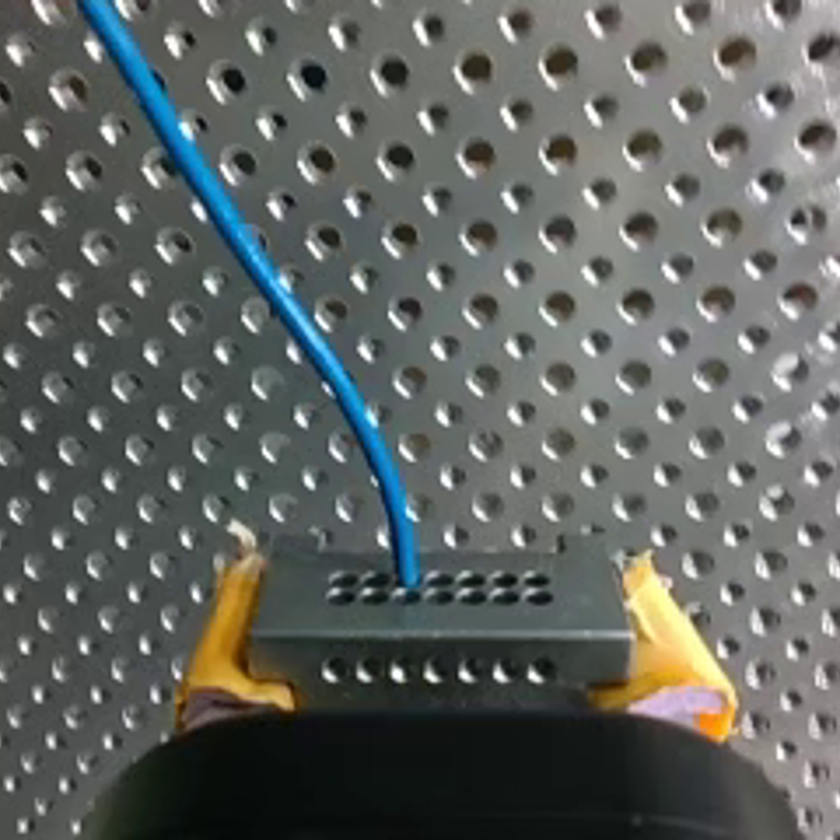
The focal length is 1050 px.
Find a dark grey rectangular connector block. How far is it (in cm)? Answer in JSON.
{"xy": [502, 638], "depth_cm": 11.1}
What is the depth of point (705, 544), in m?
0.304
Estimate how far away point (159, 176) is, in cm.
27.2
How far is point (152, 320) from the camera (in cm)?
28.8
